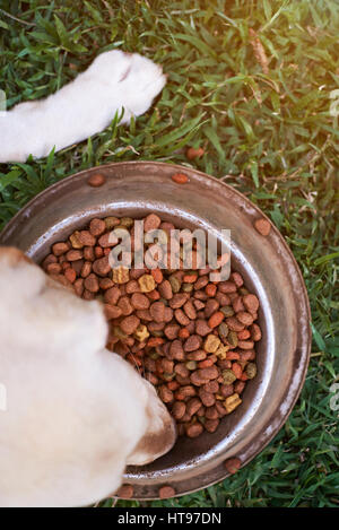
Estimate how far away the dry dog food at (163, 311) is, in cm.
65.4
